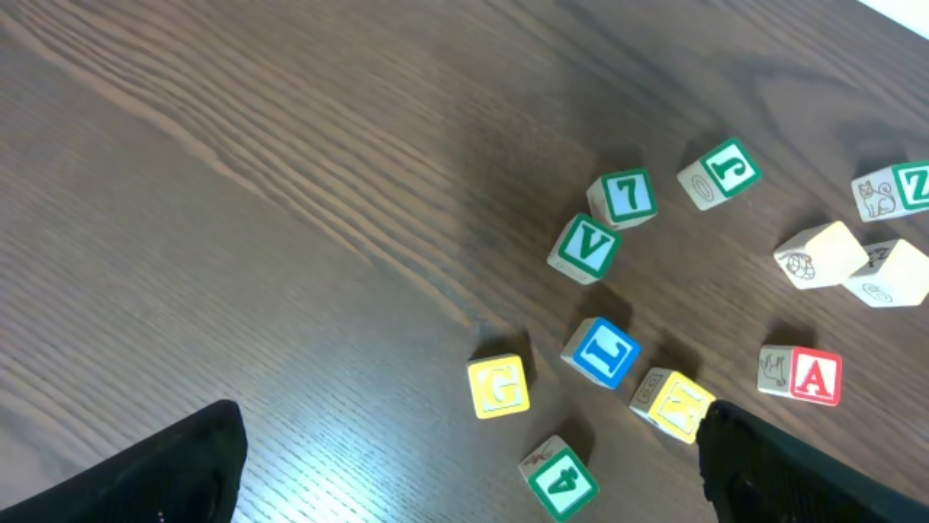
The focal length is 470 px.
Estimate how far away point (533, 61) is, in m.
0.325
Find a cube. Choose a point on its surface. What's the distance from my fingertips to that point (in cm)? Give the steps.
Where the fingertips would meet: at (463, 429), depth ≈ 9.5 cm
Cube: at (816, 379), depth ≈ 26.9 cm
Ahead = object depth − fingertip depth = 26.9 − 9.5 = 17.4 cm
Right of the fingertips ≈ 20.1 cm
Down from the fingertips ≈ 3.4 cm
Total distance = √(ahead² + right² + down²) = √(17.4² + 20.1² + 3.4²) = 26.8 cm
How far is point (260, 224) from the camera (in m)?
0.301
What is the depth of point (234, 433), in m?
0.092
